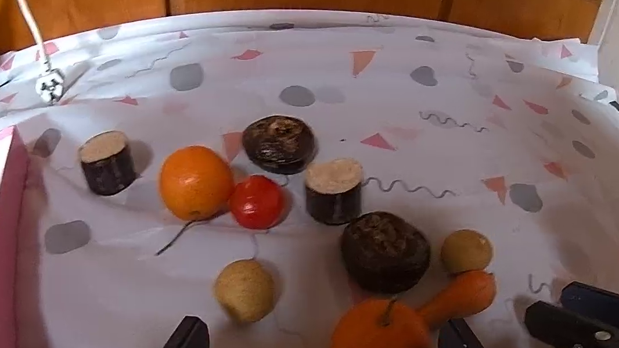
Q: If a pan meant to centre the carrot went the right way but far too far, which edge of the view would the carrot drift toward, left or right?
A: left
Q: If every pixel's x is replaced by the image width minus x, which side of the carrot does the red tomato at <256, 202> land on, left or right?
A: right
